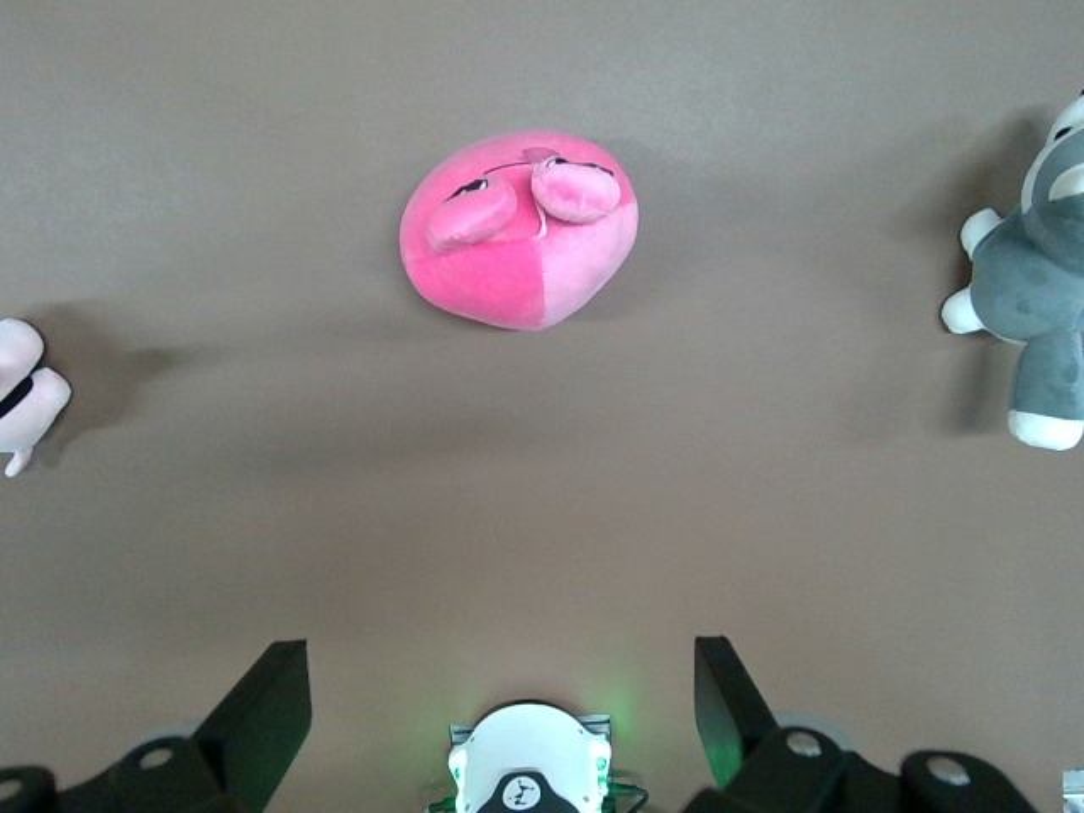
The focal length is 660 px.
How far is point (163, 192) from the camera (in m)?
0.58
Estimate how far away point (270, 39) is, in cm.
54.2
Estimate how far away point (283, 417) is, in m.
0.65
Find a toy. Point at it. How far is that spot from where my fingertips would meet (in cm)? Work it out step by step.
Where the fingertips would meet: at (502, 647), depth ≈ 16.4 cm
Toy: at (517, 227), depth ≈ 43.8 cm
Forward = object depth - fingertip depth = 43.8 - 16.4 = 27.4 cm
Right of the fingertips ≈ -0.8 cm
Down from the fingertips ≈ -18.1 cm
Straight-line distance = sqrt(forward^2 + right^2 + down^2) = sqrt(27.4^2 + (-0.8)^2 + (-18.1)^2) = 32.8 cm
